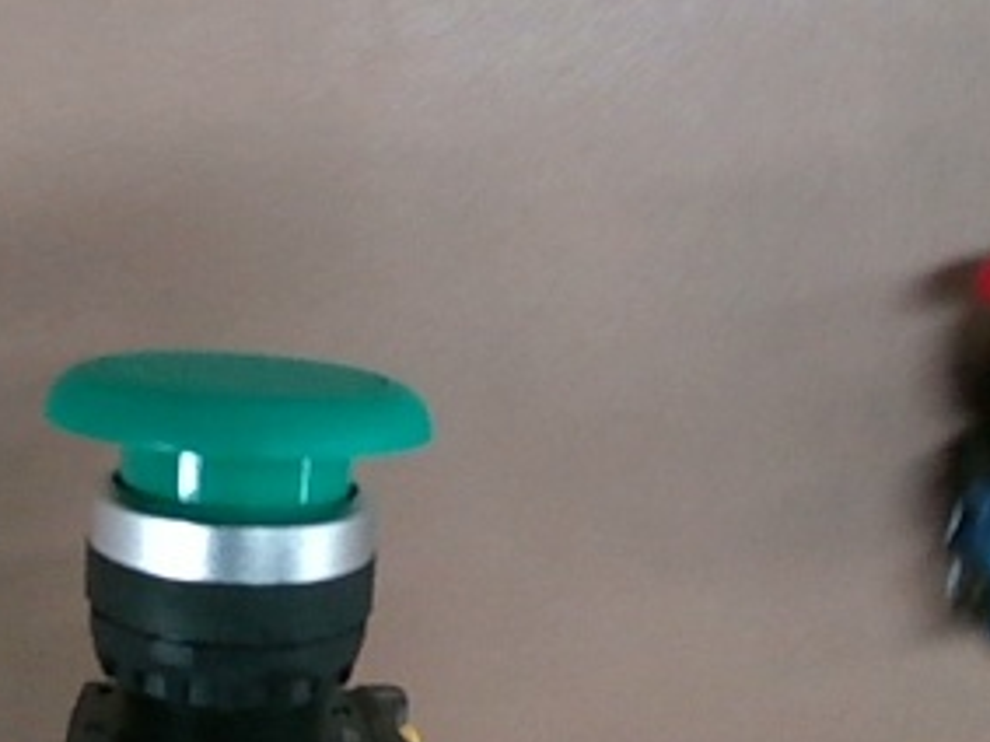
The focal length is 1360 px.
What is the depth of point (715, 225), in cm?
26.3
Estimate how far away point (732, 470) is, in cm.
27.4
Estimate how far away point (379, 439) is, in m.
0.13
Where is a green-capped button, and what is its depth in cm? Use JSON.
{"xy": [225, 435], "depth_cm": 13.0}
